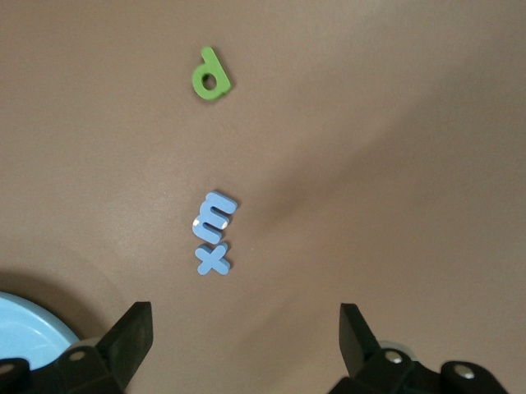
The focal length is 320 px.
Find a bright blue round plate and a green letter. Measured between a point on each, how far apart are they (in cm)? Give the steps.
Bright blue round plate: at (34, 336), depth ≈ 27.4 cm
Green letter: at (210, 67), depth ≈ 22.0 cm
Difference in the image plane ≈ 26.5 cm
Depth difference = 27.4 − 22.0 = 5.4 cm
Distance = √(difference in the image plane² + depth difference²) = √(26.5² + 5.4²) = 27.0 cm
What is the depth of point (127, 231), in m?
0.255
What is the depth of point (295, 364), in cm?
27.0
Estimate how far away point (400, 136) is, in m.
0.229
